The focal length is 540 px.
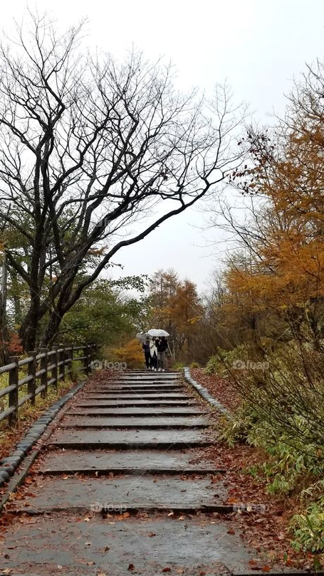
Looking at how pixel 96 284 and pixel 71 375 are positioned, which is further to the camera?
pixel 96 284

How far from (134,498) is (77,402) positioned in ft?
21.6

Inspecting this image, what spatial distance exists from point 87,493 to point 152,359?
22.1 m

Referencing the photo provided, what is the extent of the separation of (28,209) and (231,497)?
13235 mm

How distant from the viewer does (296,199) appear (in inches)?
403

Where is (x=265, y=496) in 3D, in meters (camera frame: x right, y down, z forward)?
(1.07, 2.16, 5.52)

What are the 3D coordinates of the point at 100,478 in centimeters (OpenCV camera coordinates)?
(-72, 225, 627)

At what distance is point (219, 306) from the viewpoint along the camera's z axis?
16754 mm

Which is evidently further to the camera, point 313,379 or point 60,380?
point 60,380

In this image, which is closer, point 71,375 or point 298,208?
point 298,208

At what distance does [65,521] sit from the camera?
493cm

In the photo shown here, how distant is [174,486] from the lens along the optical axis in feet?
19.8

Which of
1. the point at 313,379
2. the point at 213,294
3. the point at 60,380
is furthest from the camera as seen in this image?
the point at 213,294

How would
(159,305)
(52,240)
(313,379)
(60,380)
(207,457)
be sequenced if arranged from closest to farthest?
(313,379), (207,457), (60,380), (52,240), (159,305)

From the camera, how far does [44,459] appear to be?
7070mm

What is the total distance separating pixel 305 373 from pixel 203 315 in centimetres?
2632

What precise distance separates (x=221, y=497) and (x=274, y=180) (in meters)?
6.83

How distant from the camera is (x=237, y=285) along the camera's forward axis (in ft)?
36.2

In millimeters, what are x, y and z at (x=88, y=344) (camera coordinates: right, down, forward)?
(-2677, 2076, 19716)

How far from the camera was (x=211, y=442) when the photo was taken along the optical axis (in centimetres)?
783

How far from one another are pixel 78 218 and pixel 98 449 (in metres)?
10.9

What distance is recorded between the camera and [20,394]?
36.1ft

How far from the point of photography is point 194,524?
16.2ft
